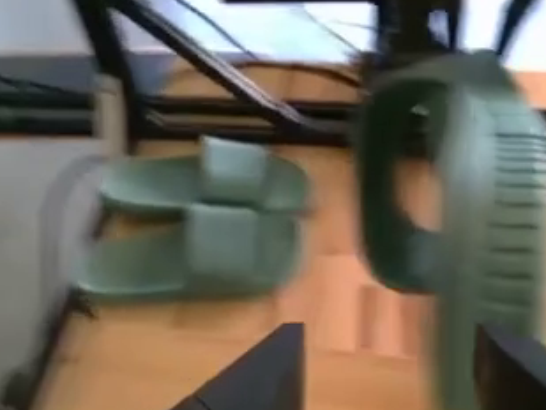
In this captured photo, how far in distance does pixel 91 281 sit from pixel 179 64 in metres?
0.391

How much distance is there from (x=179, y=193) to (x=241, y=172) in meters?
0.082

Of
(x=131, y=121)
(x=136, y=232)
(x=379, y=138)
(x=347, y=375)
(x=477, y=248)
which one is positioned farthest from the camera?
(x=131, y=121)

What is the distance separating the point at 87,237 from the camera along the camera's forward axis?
70.7cm

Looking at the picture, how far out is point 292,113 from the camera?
2.532 ft

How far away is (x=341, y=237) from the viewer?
686 millimetres

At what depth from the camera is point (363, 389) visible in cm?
41.9

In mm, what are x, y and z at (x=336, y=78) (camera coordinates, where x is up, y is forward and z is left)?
(188, 865, -97)

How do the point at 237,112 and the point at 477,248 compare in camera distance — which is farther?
the point at 237,112

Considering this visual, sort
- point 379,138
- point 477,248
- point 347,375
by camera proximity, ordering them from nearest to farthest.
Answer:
point 477,248, point 379,138, point 347,375

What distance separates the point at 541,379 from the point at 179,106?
788 mm

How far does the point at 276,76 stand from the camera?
874 mm

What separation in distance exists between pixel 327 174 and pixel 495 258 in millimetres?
632

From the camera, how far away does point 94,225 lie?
0.708 meters

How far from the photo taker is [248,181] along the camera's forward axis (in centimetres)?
68.6

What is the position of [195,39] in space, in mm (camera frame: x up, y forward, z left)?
(196, 713, 90)

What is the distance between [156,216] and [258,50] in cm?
35.1

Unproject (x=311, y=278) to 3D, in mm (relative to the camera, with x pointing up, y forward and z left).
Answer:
(-84, 653, -46)

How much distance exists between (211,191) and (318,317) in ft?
0.624

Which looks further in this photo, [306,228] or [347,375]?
[306,228]

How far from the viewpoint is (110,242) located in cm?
67.8

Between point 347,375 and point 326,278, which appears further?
point 326,278

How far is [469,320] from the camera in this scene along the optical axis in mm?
125
